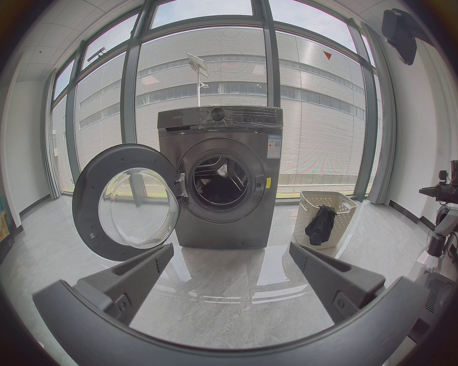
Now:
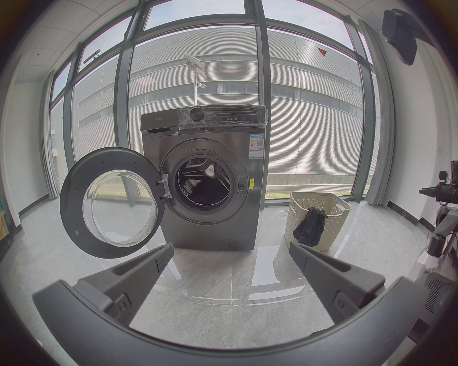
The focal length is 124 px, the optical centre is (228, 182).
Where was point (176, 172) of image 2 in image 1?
[193, 171]
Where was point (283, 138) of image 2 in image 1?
[291, 139]
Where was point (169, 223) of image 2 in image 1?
[183, 222]
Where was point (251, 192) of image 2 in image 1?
[267, 191]
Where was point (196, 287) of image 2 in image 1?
[213, 286]
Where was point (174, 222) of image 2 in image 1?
[189, 222]
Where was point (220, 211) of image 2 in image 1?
[236, 210]
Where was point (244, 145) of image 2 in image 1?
[262, 145]
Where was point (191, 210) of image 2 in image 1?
[207, 209]
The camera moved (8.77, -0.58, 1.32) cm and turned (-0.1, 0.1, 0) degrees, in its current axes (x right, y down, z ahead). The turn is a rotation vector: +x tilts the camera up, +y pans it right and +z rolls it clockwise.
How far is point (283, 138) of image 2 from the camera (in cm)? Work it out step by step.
Same point in image 1: (291, 139)
Lens distortion: too large to triangulate
Depth by eye ~ 112.3 cm
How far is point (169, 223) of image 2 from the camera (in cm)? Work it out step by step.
Same point in image 1: (183, 222)
Lens distortion: too large to triangulate
Depth by eye ~ 68.2 cm
